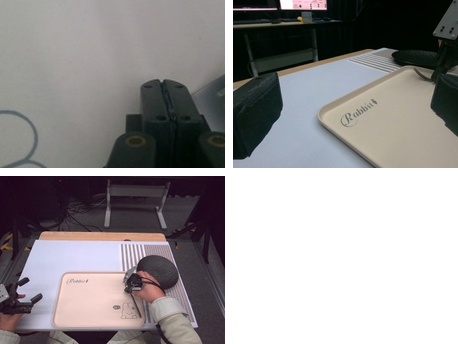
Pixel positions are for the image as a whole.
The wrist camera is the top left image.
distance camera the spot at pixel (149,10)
11.7 cm
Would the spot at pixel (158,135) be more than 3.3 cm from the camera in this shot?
Yep
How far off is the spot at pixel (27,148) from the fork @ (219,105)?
8.6 cm
